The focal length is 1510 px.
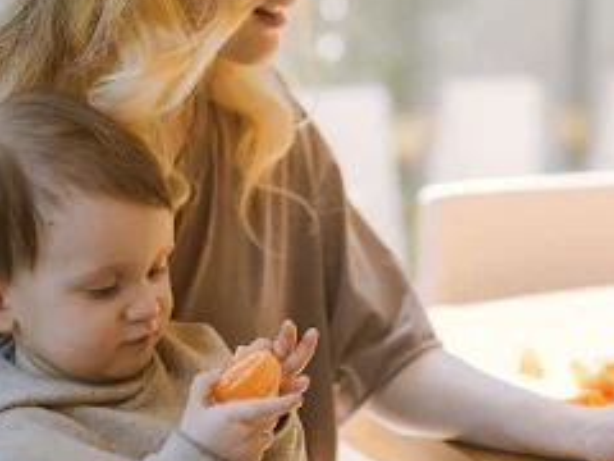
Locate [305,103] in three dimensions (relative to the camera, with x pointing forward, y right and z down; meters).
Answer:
(1.81, 0.00, -0.15)

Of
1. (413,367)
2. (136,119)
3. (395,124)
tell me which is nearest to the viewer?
(136,119)

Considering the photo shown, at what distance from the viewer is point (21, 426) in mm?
1237

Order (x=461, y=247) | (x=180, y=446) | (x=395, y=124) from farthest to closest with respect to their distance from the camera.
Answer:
1. (x=395, y=124)
2. (x=461, y=247)
3. (x=180, y=446)

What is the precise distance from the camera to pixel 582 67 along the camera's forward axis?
423 centimetres

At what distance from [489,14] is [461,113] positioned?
29 cm

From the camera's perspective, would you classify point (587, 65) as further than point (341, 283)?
Yes

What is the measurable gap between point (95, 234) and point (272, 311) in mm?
442

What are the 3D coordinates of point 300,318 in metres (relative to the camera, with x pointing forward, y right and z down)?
(1.73, -0.01, 0.10)

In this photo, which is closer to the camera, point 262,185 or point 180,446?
point 180,446

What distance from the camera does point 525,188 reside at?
251cm

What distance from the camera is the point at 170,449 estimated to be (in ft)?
3.80

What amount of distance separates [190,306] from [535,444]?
0.39m

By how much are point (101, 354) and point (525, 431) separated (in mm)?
459

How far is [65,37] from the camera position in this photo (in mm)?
1435

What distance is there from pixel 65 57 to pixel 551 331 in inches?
35.9

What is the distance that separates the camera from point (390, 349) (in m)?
1.70

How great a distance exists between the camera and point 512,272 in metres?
2.49

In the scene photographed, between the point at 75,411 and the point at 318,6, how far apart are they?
106 inches

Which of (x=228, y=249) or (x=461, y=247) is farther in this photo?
(x=461, y=247)

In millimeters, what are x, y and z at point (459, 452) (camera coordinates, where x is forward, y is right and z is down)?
(1570, 159, 230)

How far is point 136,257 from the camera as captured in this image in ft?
4.22

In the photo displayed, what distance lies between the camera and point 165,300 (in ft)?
4.39
